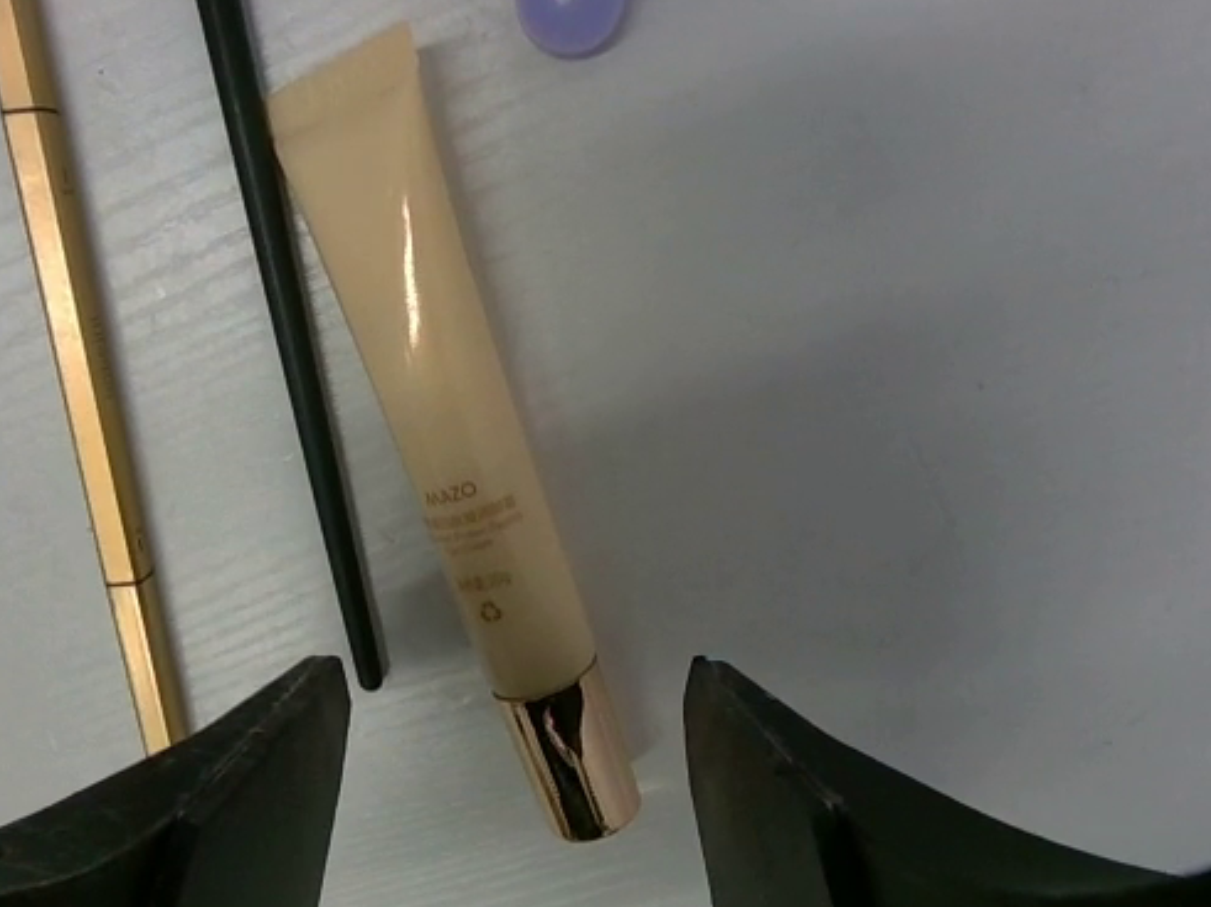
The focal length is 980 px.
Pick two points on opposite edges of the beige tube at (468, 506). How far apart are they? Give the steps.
Physical span ≈ 12.4 cm
Edges: (335, 63), (568, 837)
Span in the image = √((568 − 335)² + (837 − 63)²) = 808 px
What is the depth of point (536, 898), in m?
0.184
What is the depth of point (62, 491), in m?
0.160
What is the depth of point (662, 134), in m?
0.140
